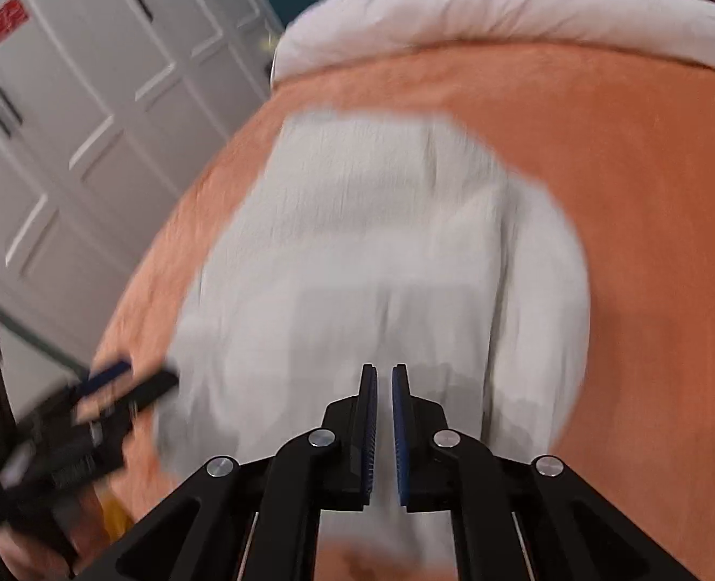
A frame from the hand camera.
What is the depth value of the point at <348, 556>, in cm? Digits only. 17.6
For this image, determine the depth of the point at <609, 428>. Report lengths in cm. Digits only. 15.8
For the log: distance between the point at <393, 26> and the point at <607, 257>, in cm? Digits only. 76.5
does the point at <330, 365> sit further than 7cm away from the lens yes
